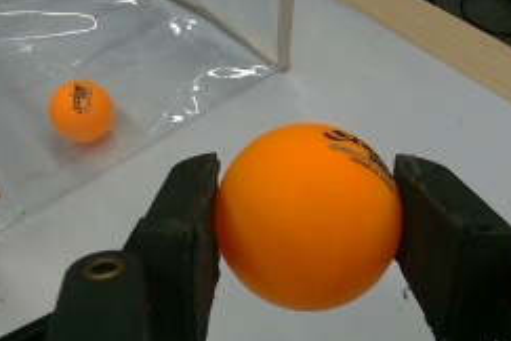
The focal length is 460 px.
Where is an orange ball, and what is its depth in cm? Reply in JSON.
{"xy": [308, 217], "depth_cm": 7.7}
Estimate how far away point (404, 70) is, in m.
0.372
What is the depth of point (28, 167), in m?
0.293
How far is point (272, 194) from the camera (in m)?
0.079
